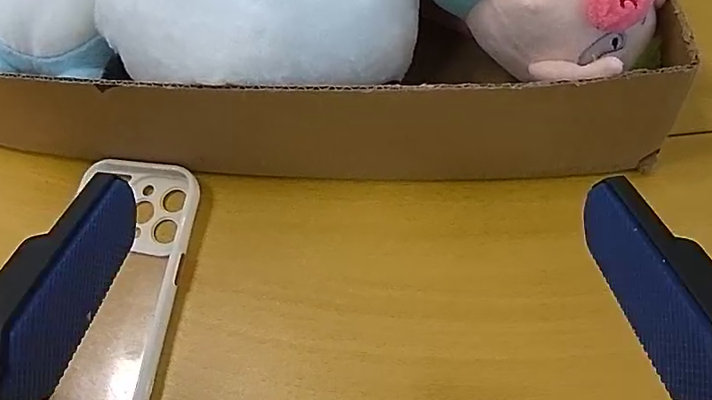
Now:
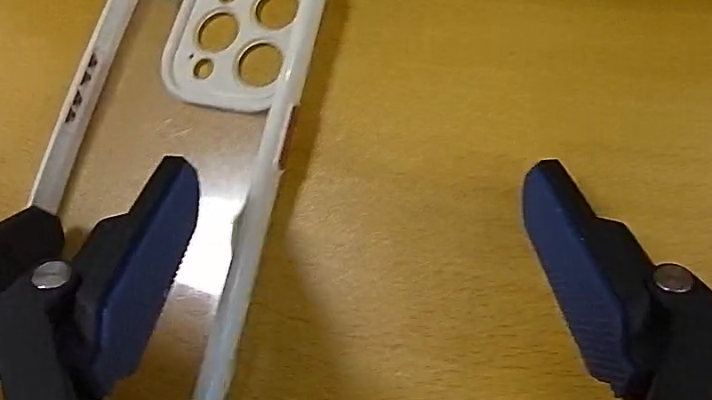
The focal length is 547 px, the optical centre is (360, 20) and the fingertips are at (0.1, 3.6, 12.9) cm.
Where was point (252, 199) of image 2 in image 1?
[160, 300]
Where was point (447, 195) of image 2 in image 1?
[274, 302]
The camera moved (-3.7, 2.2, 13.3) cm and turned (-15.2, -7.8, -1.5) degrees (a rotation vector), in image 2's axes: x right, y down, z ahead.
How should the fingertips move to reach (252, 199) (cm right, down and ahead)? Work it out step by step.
Same point in image 1: (160, 300)
Lens distortion: too large to triangulate
Depth by eye ~ 12.7 cm
Right of the camera ~ -2.6 cm
Down from the camera ~ 4.4 cm
Offset = (right, down, depth) - fingertips = (-2.6, 4.4, 12.7) - (0.1, 3.6, 12.9) = (-2.7, 0.8, -0.2) cm
Would the fingertips close on that exact spot? maybe
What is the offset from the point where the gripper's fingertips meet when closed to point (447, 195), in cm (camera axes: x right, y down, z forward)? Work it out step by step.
Same point in image 1: (274, 302)
Lens distortion: too large to triangulate
Depth by eye ~ 12.5 cm
Right of the camera ~ 2.1 cm
Down from the camera ~ 4.2 cm
Offset = (right, down, depth) - fingertips = (2.1, 4.2, 12.5) - (0.1, 3.6, 12.9) = (2.0, 0.6, -0.4) cm
Would the fingertips close on that exact spot? yes
